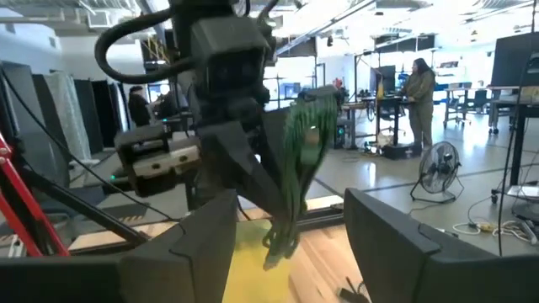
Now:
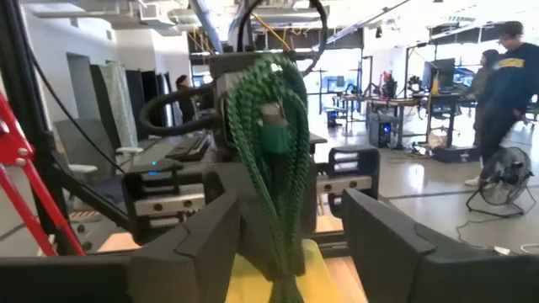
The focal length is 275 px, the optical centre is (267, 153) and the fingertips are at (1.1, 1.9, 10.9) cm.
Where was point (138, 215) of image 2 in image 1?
[137, 175]
